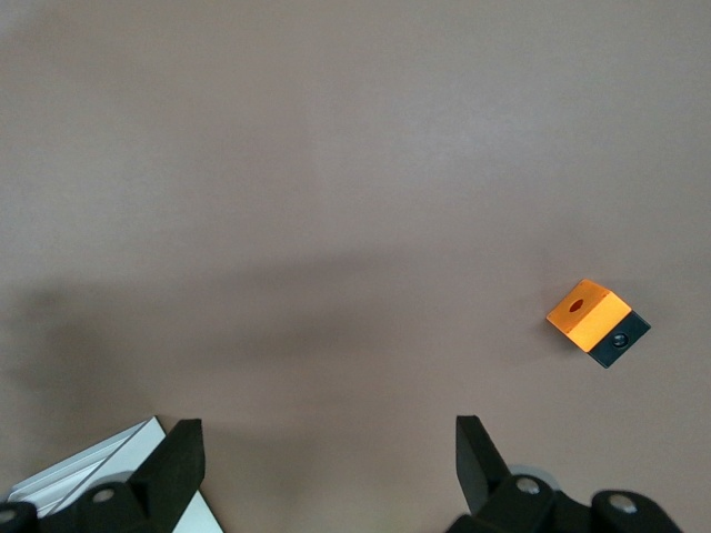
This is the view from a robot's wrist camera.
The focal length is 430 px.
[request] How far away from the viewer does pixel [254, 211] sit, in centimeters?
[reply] roughly 58 cm
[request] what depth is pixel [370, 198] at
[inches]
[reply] roughly 22 in
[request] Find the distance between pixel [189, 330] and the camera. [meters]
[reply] roughly 0.62 m
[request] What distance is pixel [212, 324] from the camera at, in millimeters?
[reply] roughly 619 mm
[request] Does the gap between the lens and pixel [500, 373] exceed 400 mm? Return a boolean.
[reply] true
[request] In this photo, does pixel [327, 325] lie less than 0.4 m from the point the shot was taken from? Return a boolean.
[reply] false
